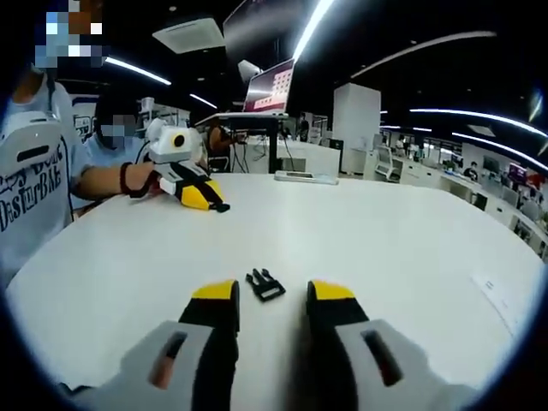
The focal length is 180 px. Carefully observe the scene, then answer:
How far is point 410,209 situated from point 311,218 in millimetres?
240

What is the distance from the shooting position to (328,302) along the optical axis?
81 mm

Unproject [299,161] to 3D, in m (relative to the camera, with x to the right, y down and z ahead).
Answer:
(0.274, -0.464, 1.918)

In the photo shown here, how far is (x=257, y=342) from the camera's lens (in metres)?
0.08

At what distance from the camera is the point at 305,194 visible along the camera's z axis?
0.35m

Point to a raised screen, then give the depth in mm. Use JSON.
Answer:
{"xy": [266, 90], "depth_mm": 657}

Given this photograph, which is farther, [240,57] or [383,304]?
[240,57]

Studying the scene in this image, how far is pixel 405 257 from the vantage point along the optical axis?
0.507 feet

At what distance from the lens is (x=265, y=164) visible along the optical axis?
188.6cm

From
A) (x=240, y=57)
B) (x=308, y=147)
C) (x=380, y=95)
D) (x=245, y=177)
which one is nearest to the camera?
(x=245, y=177)

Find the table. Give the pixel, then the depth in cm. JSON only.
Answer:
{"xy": [385, 241], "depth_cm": 18.9}

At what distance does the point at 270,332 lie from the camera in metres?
0.09

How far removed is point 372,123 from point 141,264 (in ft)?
15.93

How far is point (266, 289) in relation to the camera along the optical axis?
119mm

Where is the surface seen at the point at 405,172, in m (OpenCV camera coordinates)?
(2.025, -0.486, 2.219)

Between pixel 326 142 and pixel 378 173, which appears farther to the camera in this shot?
pixel 326 142

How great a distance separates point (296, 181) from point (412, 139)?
5.13 meters

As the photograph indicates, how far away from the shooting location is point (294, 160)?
6.264ft

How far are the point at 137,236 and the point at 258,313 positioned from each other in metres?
0.18
